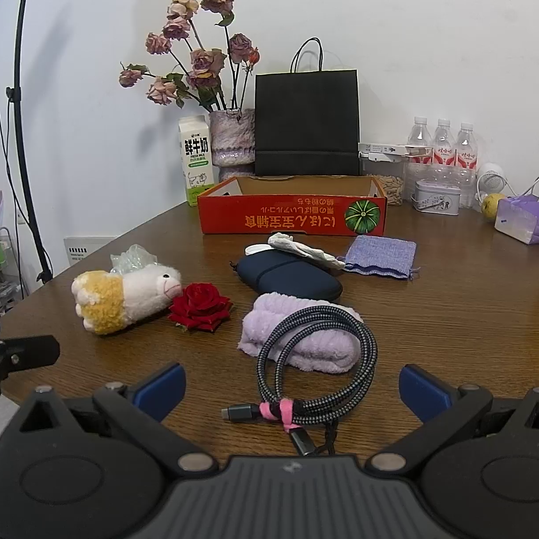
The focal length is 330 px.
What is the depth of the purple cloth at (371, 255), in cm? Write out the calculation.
Real span ≈ 9.4 cm
Edge pixels: (347, 252), (412, 260)
Apparent span = √((412 - 347)² + (260 - 252)²) = 65 px
Depth = focal length · real span / apparent span = 330 · 9.4 / 65 = 47.7 cm
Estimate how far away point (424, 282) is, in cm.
38.9
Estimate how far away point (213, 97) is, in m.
0.698
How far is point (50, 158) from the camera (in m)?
1.015
